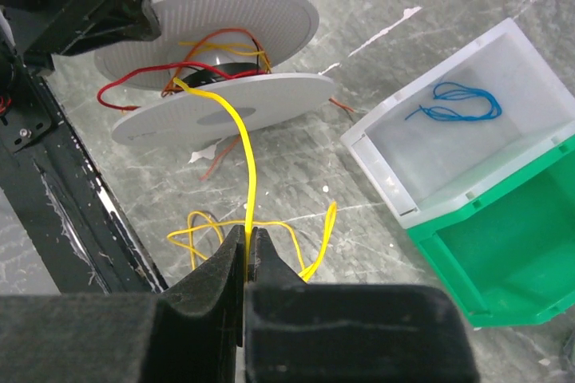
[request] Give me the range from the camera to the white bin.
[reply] 0.391 meters
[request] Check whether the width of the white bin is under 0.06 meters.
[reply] nope
